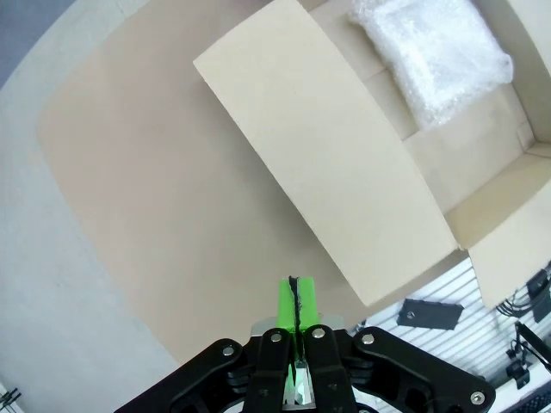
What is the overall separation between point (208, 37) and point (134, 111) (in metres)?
0.152

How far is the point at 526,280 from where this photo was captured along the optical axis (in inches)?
12.49

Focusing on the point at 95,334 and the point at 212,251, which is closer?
the point at 212,251

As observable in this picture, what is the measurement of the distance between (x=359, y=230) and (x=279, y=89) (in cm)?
16.2

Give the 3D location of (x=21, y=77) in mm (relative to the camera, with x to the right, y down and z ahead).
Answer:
(-1430, -757, 1217)

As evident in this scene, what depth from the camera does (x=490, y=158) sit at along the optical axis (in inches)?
15.01

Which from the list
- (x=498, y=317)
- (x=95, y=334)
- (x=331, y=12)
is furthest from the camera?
(x=95, y=334)

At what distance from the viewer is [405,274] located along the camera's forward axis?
0.322 metres

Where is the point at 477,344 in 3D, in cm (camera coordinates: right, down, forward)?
(50.6, 33.3, 60.6)

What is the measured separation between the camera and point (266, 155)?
300 millimetres

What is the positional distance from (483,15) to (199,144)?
1.499ft

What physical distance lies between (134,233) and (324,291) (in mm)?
303

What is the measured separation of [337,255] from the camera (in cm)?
31.8

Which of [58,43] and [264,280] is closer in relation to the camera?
[264,280]

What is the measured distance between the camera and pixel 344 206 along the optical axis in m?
0.307

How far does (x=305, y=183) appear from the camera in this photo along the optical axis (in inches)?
11.96

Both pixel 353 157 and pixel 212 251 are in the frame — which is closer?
pixel 353 157

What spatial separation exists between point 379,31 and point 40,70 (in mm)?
1724

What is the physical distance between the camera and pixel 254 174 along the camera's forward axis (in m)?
0.418

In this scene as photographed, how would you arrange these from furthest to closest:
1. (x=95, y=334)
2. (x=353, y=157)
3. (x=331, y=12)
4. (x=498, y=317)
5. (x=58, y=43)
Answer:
(x=95, y=334)
(x=58, y=43)
(x=498, y=317)
(x=331, y=12)
(x=353, y=157)

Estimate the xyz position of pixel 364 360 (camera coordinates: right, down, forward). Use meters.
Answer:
(0.031, 0.051, 0.095)

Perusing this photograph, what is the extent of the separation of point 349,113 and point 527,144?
339 mm

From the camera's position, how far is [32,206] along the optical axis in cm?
135.1
